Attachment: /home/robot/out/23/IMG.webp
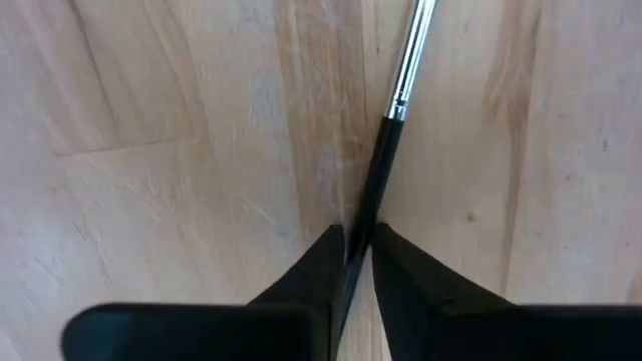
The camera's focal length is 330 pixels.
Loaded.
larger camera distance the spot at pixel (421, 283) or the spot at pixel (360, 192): the spot at pixel (360, 192)
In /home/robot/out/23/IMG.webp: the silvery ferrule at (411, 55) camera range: 8.6 cm
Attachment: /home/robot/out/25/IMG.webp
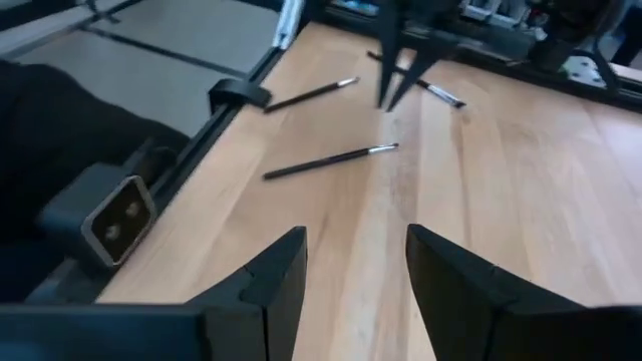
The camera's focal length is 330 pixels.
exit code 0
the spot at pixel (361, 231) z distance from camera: 25.6 cm
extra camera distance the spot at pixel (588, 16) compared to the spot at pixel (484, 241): 14.6 cm
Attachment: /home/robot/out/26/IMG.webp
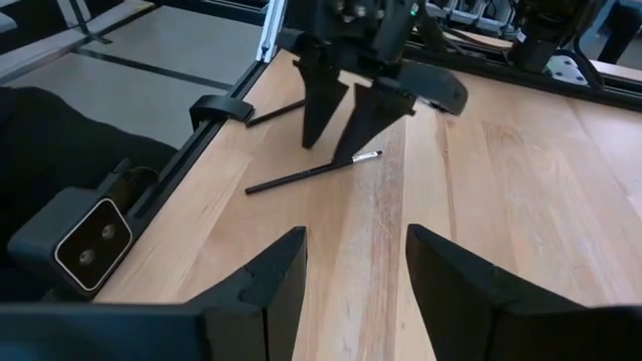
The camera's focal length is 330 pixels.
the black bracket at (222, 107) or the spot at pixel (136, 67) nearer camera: the black bracket at (222, 107)
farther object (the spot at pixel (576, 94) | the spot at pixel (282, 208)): the spot at pixel (576, 94)
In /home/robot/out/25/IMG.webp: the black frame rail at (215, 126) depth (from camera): 31.1 cm
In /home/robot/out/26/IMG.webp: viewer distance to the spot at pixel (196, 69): 200.4 cm
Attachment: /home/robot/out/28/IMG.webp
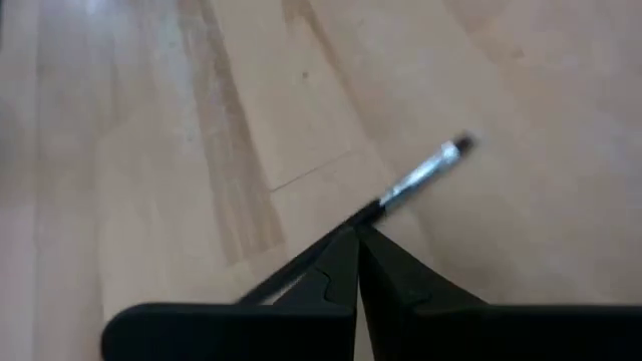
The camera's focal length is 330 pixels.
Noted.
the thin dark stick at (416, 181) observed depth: 11.7 cm
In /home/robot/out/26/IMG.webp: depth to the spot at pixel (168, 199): 25.9 cm
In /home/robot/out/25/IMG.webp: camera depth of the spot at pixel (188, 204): 24.7 cm
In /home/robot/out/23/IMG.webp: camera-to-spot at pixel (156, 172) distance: 9.8 cm
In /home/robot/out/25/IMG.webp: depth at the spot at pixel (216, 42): 210.8 cm
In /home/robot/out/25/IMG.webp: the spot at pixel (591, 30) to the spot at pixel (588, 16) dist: 1.8 cm
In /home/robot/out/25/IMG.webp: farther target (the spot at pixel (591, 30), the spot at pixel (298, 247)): the spot at pixel (591, 30)
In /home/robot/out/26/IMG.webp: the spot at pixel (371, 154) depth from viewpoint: 32.8 cm
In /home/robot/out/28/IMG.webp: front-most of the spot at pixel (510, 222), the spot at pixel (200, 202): the spot at pixel (510, 222)
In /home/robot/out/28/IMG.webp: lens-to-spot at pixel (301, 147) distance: 13.7 cm
